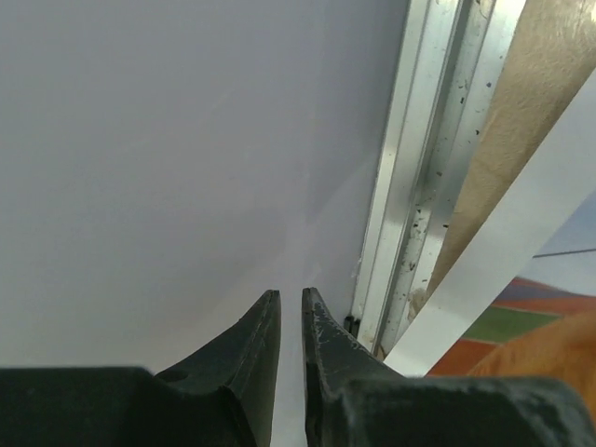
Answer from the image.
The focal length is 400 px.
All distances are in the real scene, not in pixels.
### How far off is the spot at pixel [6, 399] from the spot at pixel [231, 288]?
123 millimeters

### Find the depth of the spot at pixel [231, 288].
155 millimeters

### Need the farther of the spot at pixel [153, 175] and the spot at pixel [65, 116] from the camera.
the spot at pixel [153, 175]

